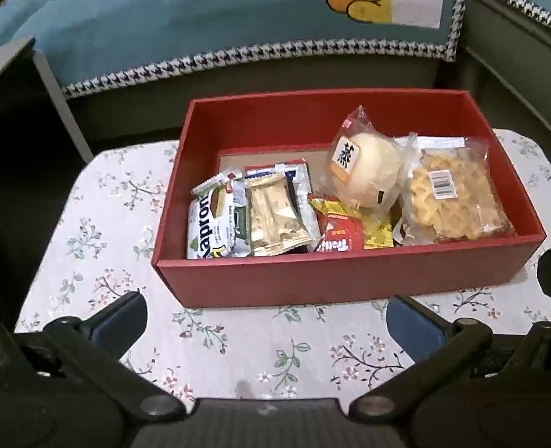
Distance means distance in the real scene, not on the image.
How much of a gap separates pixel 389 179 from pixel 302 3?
0.352m

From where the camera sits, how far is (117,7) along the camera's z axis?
43.8 centimetres

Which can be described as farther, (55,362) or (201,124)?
(201,124)

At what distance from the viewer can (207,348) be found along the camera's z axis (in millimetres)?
264

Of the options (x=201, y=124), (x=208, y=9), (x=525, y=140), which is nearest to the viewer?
(x=201, y=124)

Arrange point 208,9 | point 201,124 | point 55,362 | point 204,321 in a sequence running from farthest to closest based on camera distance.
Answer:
point 208,9, point 201,124, point 204,321, point 55,362

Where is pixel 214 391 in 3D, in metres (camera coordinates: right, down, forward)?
(-0.043, 0.121, 0.244)

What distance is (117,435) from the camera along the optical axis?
49mm

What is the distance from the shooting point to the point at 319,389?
0.240 m

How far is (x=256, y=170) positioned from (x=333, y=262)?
0.513 ft

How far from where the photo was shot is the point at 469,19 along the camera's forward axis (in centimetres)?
50.2

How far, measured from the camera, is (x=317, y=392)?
23.9cm

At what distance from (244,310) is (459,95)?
288mm

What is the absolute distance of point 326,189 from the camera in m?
0.342

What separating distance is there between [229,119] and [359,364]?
0.831 feet

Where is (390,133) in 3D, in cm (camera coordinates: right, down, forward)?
(12.1, -9.4, 36.4)

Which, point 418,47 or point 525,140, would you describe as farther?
point 418,47

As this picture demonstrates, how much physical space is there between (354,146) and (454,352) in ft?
0.703

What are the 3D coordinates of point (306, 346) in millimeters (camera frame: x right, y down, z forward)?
(23, 90, 260)

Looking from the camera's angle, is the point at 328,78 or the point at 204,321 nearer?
the point at 204,321

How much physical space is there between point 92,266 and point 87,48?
1.184 feet

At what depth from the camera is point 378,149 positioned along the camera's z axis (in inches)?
10.53

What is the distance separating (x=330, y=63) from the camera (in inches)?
21.65
